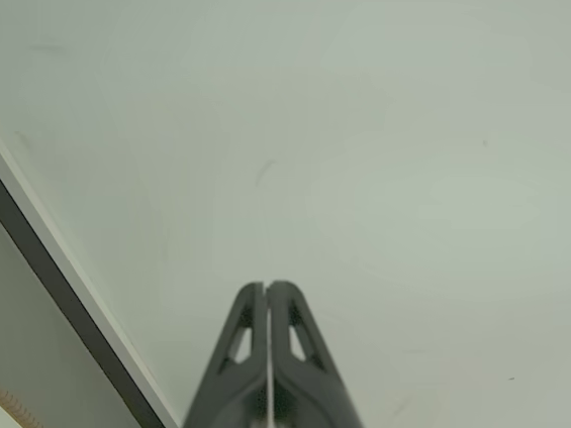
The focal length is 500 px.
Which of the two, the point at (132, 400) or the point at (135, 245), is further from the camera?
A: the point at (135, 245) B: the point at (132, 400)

B

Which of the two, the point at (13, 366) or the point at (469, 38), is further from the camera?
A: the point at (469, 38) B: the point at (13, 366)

B

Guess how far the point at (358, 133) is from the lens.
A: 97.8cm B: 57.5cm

B

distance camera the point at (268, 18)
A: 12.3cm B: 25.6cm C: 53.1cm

C

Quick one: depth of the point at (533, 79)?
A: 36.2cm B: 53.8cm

B

